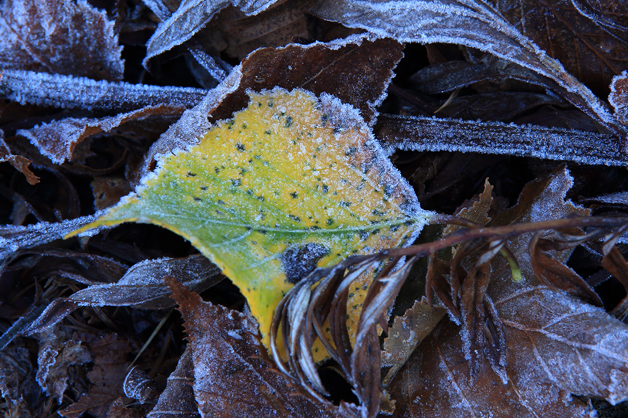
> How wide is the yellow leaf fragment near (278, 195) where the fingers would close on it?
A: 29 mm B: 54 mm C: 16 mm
B
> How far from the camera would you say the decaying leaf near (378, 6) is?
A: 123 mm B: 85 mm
A
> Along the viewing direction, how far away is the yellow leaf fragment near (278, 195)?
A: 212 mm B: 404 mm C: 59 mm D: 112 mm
D
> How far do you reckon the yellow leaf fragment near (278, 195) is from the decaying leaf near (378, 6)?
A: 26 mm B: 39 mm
B
